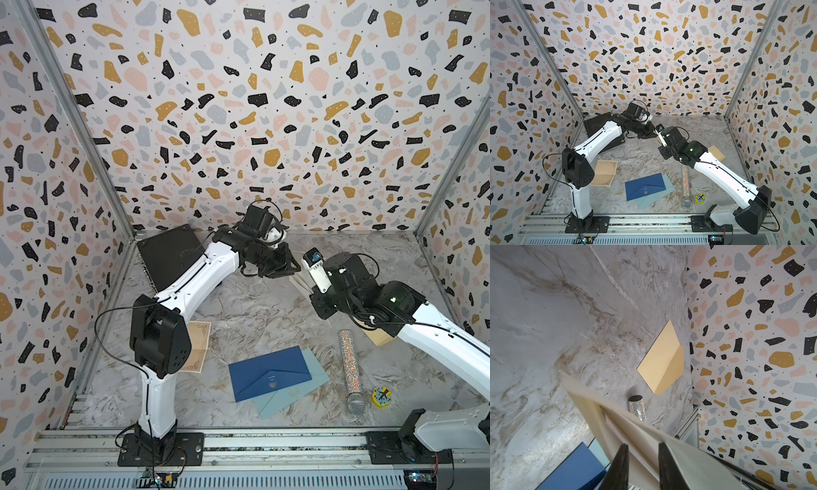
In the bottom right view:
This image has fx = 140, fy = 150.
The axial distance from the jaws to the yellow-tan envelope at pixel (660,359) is 35.9 centimeters.
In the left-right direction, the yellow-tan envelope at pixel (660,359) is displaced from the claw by 5.4 centimeters to the right.
